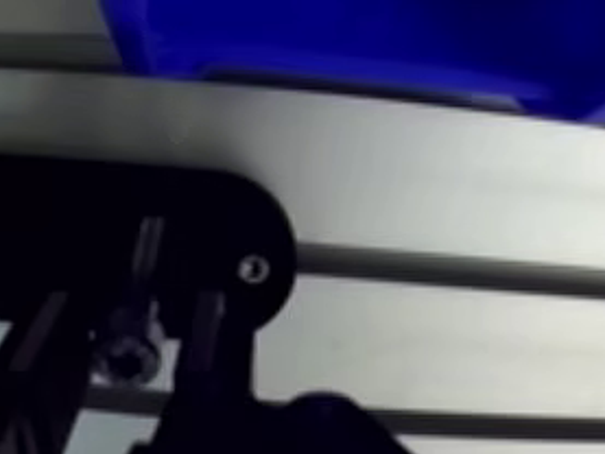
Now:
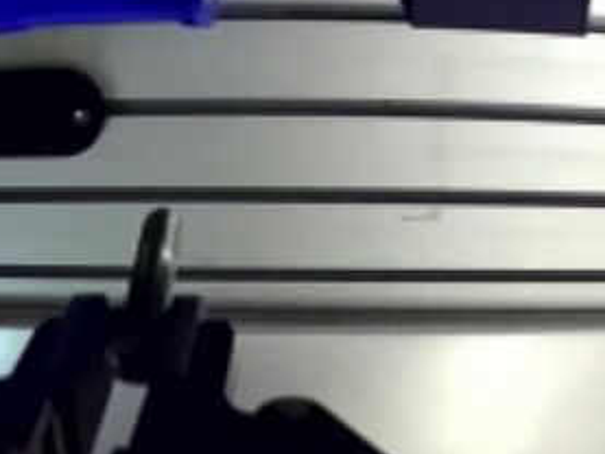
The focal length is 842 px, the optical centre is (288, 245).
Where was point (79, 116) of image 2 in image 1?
[250, 268]
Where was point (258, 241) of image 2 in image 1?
out of view
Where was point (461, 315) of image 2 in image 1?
out of view
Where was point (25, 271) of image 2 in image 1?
out of view
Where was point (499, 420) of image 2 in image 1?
out of view
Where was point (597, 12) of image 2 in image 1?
out of view
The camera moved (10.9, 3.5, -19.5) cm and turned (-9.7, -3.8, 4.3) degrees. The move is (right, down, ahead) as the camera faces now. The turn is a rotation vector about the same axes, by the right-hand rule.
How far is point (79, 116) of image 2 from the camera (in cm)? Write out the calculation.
In image 1: (250, 268)
Lens distortion: too large to triangulate
Depth ≈ 40.9 cm
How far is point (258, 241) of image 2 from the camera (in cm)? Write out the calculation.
In image 1: out of view, so can't triangulate
Depth ≈ 45.8 cm
